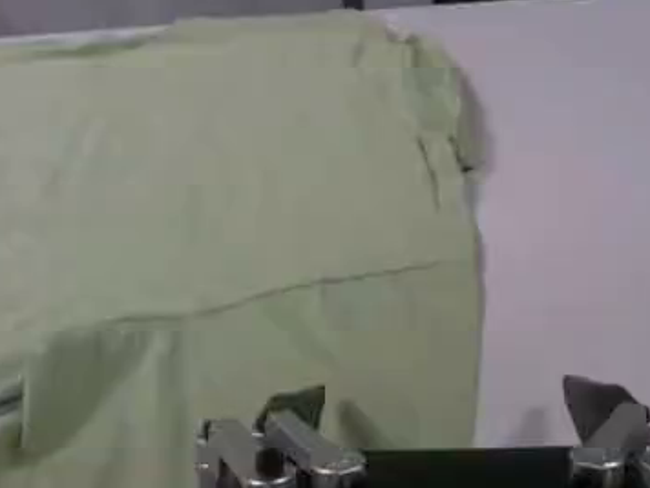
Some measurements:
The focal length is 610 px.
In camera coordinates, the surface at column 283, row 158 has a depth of 410 mm.
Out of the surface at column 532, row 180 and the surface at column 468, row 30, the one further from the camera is the surface at column 468, row 30.
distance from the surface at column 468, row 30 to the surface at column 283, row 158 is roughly 276 mm
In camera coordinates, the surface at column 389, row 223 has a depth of 338 mm.
